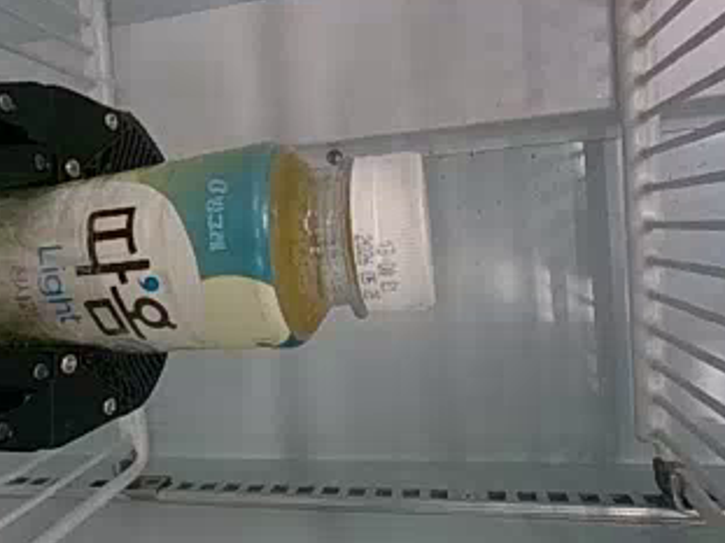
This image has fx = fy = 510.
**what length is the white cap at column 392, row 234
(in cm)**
approx. 3.6 cm

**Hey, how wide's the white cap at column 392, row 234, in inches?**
approx. 0.6 in

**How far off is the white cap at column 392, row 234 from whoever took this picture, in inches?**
approx. 4.4 in

